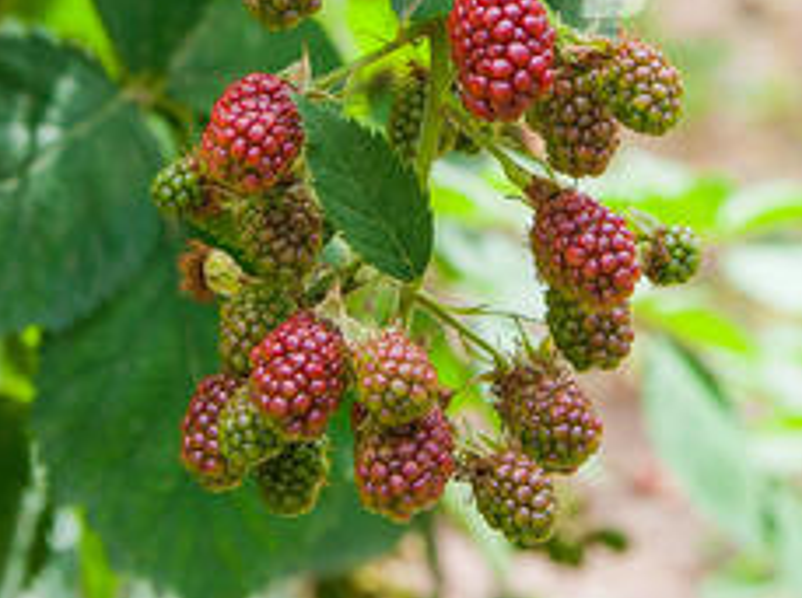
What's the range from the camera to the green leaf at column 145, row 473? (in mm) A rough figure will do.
~478 millimetres

